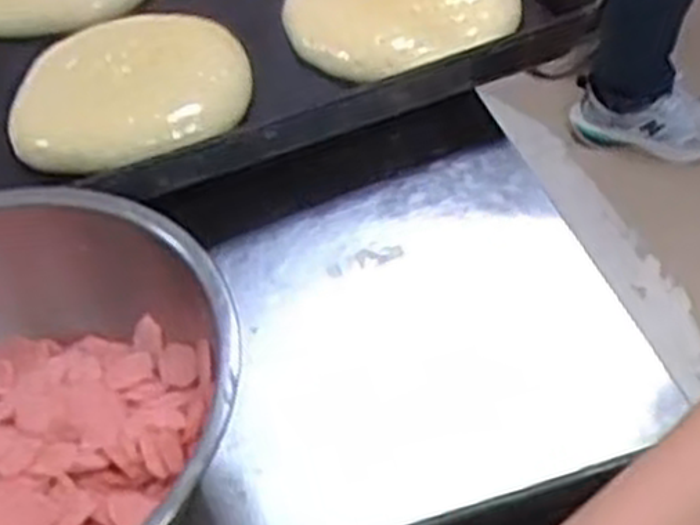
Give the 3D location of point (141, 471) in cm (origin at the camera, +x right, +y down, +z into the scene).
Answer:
(-9.2, 9.3, 48.9)

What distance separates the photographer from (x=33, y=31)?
780 mm

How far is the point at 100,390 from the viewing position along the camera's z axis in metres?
0.523

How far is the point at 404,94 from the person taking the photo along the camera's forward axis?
65.0 centimetres

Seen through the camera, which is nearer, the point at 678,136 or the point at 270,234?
the point at 270,234

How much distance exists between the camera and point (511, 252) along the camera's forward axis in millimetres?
615

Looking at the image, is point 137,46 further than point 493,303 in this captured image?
Yes

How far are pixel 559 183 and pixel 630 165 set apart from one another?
158 mm

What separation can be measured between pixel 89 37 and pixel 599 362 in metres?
0.387

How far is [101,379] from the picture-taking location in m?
0.530

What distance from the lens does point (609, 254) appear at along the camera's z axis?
177.2 centimetres

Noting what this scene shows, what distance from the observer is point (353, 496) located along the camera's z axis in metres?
0.620

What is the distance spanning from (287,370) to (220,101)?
17.7 centimetres

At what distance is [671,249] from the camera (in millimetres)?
2165

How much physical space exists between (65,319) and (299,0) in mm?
309

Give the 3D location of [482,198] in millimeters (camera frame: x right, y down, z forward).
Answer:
(74, -36, 610)

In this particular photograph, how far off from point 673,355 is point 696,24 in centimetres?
67.3

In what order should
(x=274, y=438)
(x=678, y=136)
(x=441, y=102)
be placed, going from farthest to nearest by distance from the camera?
(x=678, y=136) → (x=441, y=102) → (x=274, y=438)

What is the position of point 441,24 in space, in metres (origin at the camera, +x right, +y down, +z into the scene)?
(0.060, -0.156, 0.712)

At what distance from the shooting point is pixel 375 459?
0.623 m

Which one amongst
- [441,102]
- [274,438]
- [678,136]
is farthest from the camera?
[678,136]

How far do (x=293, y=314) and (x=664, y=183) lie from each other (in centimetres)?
163.9
